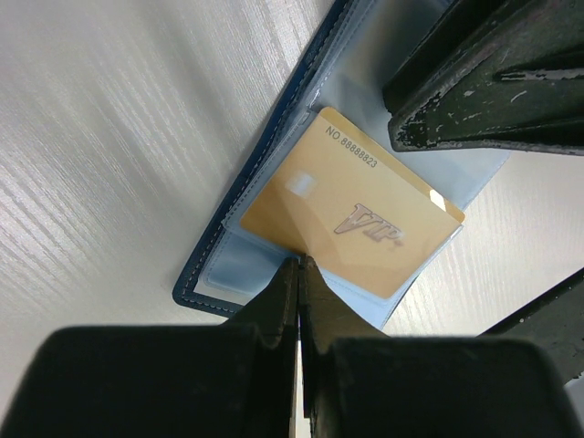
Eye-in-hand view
the gold credit card at (x=341, y=203) left/right of gripper = right
the gold credit card at (x=341, y=203) camera distance (cm) = 14
